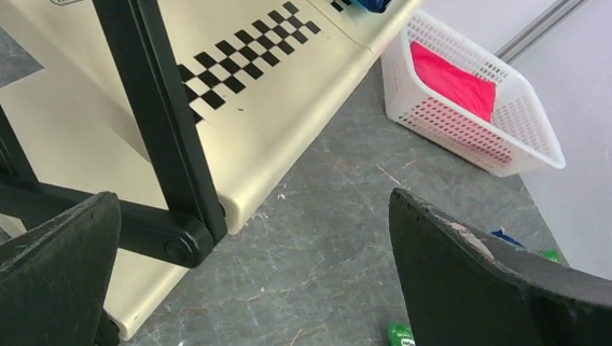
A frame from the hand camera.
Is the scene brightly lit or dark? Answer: Brightly lit
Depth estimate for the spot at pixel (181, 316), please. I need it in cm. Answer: Estimated at 42.7 cm.
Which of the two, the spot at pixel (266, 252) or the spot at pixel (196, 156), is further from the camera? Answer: The spot at pixel (266, 252), by depth.
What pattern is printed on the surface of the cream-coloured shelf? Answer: A black checkered pattern
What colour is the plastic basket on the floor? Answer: White
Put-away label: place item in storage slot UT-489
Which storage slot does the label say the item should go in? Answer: UT-489
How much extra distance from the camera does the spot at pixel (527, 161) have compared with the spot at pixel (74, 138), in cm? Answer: 40.0 cm.
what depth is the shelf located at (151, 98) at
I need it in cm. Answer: 18.2 cm.
